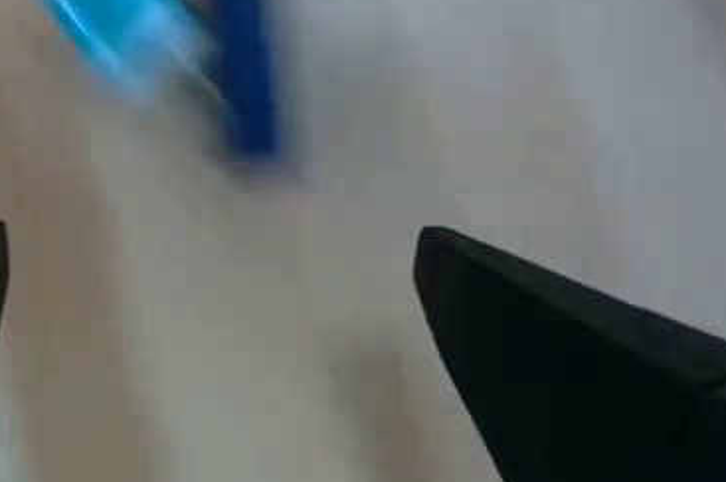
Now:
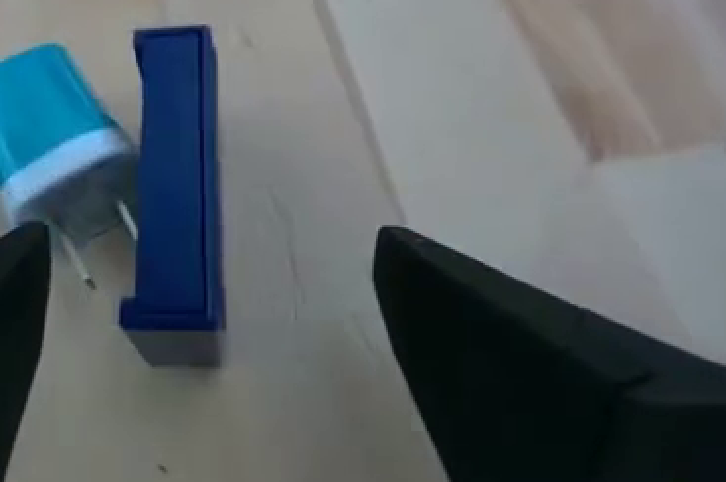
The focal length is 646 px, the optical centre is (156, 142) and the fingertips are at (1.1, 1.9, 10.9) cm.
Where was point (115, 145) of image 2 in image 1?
[184, 16]
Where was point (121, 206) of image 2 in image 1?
[196, 67]
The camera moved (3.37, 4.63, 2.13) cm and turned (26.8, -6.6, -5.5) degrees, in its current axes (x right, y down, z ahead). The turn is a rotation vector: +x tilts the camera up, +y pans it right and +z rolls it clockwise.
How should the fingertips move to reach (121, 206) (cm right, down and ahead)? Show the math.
Same point in image 1: (196, 67)
Lens distortion: small
Corrected for the turn = (196, 67) rotated by (-26.8, 6.6, 5.5) degrees = (270, 389)
Shift in y = 389 − 206 = 183 px
Pixels from centre = 389 − 142 = 247 px
Depth = (focal length × move down − pixels from centre × move ahead) ÷ shift = (646 × 4.63 − 247 × 2.13) ÷ 183 = (2990.98 − 526.11) ÷ 183 = 2464.87 ÷ 183 = 13.5 cm
Right of the camera = (x − centre x) × depth ÷ focal length = (121 − 156) × 13.5 ÷ 646 = -0.7 cm
Down from the camera = (y − centre y) × depth ÷ focal length = (206 − 142) × 13.5 ÷ 646 = 1.3 cm
Offset = (right, down, depth) − fingertips = (-0.7, 1.3, 13.5) − (1.1, 1.9, 10.9) = (-1.8, -0.6, 2.6) cm
Between the fingers? no
